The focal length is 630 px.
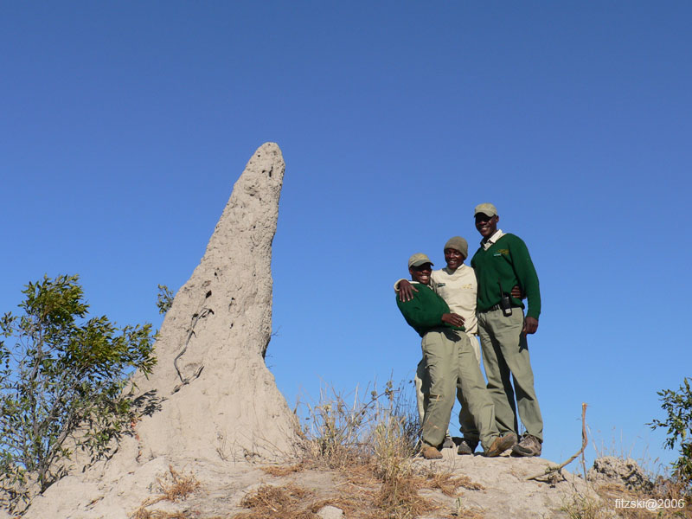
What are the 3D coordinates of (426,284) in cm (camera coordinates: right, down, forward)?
(86, 26, 667)

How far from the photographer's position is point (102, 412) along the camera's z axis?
6.61 metres

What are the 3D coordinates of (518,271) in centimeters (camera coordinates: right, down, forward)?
(174, 12, 634)

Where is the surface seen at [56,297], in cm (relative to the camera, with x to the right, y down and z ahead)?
(-315, 41, 686)

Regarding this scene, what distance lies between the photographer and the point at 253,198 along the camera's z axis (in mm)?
8070

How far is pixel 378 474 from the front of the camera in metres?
5.69

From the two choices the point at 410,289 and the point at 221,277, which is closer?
the point at 410,289

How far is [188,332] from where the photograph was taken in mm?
7406

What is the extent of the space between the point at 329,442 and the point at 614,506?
2.74 meters

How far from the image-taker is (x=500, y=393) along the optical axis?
6387 mm

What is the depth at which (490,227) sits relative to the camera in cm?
664

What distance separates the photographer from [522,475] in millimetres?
5934

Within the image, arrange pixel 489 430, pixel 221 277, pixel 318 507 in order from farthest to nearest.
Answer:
pixel 221 277 → pixel 489 430 → pixel 318 507

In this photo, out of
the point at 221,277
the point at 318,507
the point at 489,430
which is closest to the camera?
the point at 318,507

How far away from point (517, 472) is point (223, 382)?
324 cm

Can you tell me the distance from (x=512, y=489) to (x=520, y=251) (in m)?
2.28

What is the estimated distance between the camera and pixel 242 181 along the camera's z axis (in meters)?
8.16

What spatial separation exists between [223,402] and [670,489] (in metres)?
4.71

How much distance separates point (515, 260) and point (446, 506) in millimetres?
2473

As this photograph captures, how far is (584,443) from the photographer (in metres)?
6.14

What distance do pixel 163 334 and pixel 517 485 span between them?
4290 mm

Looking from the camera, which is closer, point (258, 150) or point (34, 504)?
point (34, 504)

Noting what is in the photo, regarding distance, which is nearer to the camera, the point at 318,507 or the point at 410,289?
the point at 318,507
